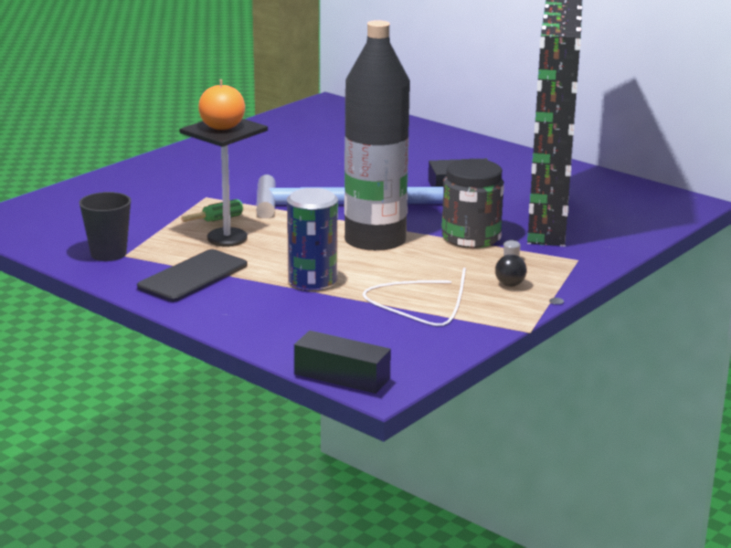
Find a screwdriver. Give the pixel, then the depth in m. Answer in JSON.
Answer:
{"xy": [216, 212], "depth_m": 2.068}

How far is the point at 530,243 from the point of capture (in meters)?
2.018

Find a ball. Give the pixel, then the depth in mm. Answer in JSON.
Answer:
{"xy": [511, 270], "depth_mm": 1864}

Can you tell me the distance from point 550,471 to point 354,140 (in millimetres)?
917

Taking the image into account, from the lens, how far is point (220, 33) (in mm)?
5934

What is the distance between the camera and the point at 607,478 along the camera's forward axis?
2.508m

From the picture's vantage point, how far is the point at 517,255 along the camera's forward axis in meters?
1.957

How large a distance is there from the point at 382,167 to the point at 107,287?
1.315 feet

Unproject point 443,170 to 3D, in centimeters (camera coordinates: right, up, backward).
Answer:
(11.9, 15.8, -218.7)

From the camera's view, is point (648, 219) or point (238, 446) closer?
point (648, 219)

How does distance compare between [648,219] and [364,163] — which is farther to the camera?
[648,219]

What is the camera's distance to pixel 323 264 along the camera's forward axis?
1854 mm

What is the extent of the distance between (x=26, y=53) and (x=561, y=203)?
405.8cm

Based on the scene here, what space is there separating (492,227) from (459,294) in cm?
16.8

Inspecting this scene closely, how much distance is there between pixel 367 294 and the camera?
186.3cm

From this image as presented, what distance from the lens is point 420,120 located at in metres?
2.509

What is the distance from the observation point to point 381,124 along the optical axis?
75.33 inches

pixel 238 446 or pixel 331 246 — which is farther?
pixel 238 446

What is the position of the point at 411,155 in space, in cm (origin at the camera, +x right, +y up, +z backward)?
(7.6, 19.4, -234.4)
